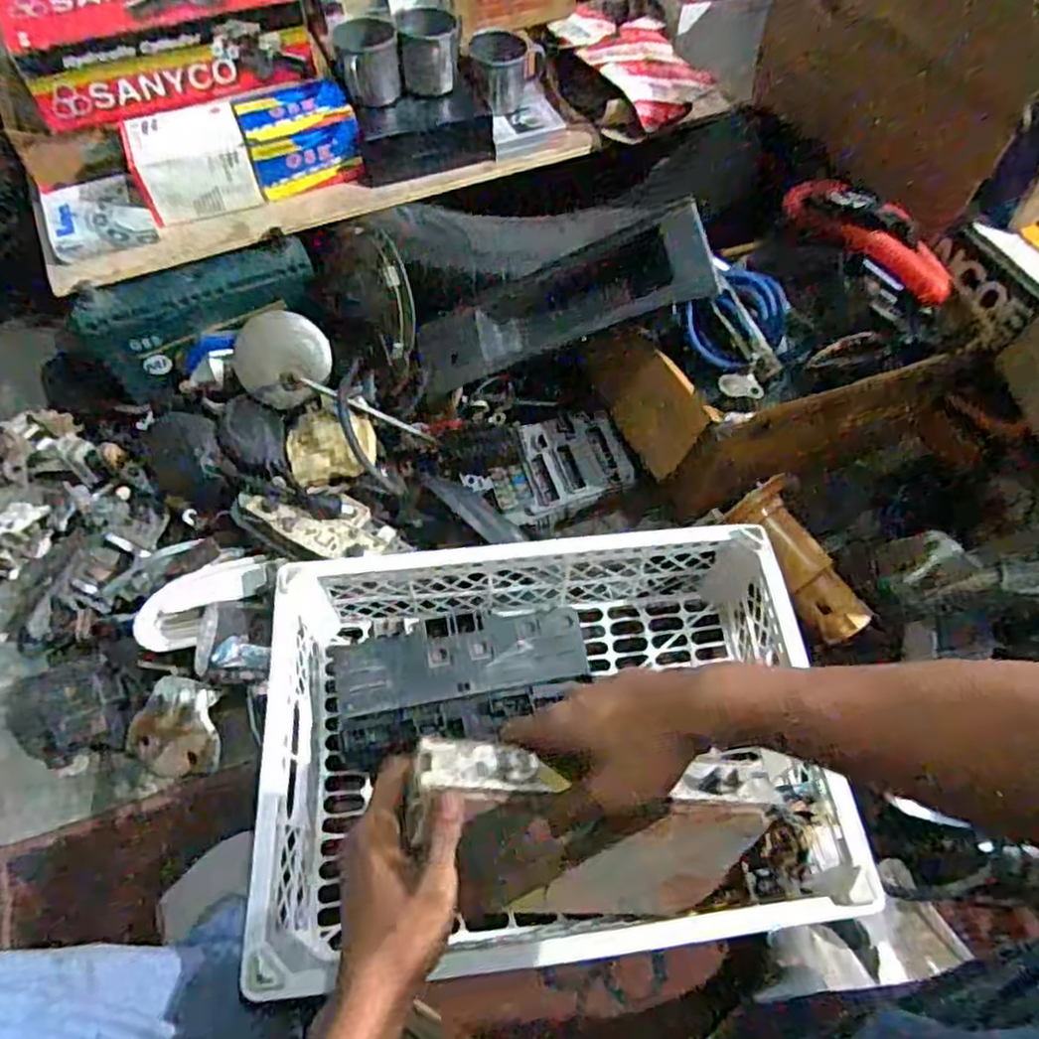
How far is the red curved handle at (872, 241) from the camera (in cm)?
68.8
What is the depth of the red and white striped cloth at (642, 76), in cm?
81.9
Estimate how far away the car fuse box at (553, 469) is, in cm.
77.5
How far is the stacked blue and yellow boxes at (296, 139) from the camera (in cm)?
73.2
